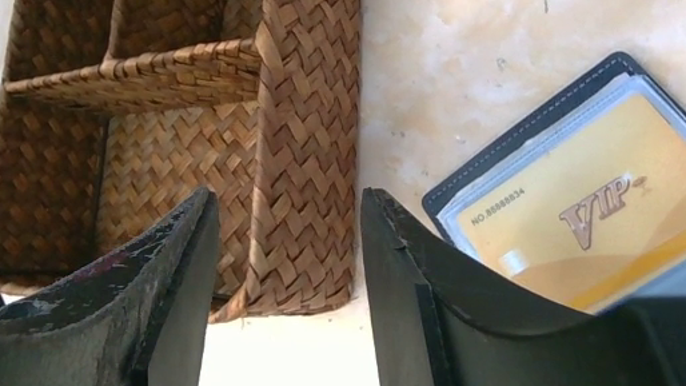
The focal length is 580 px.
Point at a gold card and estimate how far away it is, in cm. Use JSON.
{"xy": [615, 207], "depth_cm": 21.0}
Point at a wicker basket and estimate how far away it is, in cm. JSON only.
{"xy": [179, 88], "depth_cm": 29.7}
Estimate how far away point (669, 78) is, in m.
0.22
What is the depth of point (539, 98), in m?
0.24
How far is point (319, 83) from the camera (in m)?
0.25
